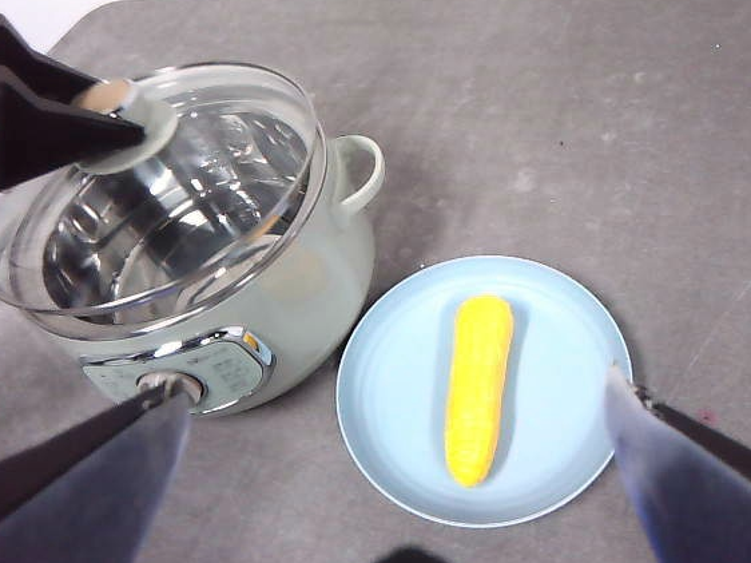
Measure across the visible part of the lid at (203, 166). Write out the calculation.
Actual size ≈ 23.4 cm
Edges: (27, 309), (300, 89)
Size in the image = √((300 - 27)² + (309 - 89)²) = 351 px
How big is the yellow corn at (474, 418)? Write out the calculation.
Actual size ≈ 13.0 cm
Edges: (467, 486), (487, 296)
Size in the image = √((487 - 467)² + (486 - 296)²) = 191 px
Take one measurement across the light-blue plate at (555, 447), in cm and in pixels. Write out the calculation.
Actual size ≈ 19.7 cm
Edges: (449, 522), (511, 258)
Size in the image = √((511 - 449)² + (522 - 258)²) = 271 px
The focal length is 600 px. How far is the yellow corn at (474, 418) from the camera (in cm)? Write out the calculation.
Distance = focal length × actual size / size in the image = 600 × 13.0 / 191 = 40.8 cm
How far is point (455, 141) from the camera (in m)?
0.589
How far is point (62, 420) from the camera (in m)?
0.503
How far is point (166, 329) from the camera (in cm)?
35.1
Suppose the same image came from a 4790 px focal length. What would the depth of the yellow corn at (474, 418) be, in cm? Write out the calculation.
Distance = focal length × actual size / size in the image = 4790 × 13.0 / 191 = 326.0 cm
